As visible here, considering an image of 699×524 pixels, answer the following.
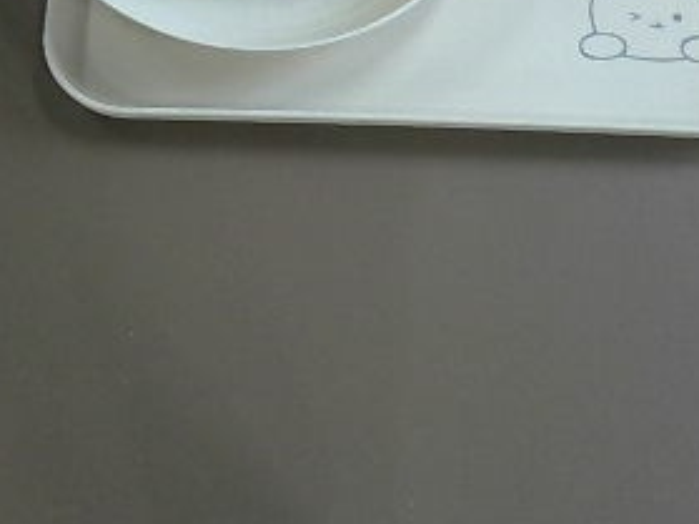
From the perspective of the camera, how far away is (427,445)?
0.437 m

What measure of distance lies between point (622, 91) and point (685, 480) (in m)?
0.155

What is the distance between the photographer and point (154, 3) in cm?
46.4

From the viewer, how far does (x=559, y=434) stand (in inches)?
17.35

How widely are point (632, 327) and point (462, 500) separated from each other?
94 millimetres

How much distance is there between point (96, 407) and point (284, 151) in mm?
124

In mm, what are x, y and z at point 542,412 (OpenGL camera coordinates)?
(72, -56, -442)

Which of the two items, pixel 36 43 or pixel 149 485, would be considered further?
pixel 36 43

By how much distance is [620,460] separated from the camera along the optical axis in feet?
1.441

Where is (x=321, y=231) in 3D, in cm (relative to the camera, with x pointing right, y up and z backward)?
(-1.1, 1.2, -45.6)

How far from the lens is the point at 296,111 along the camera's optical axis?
466 mm

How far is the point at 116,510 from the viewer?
0.425 meters

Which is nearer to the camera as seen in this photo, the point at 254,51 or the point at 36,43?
the point at 254,51

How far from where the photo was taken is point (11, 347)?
17.26 inches

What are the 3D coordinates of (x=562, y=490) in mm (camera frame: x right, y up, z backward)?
(78, -84, -435)

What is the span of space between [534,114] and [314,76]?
0.090m

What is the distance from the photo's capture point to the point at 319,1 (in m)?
0.475

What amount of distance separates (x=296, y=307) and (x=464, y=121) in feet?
0.325

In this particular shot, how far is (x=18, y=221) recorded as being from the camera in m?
0.451

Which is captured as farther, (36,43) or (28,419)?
(36,43)

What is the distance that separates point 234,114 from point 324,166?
0.136 feet
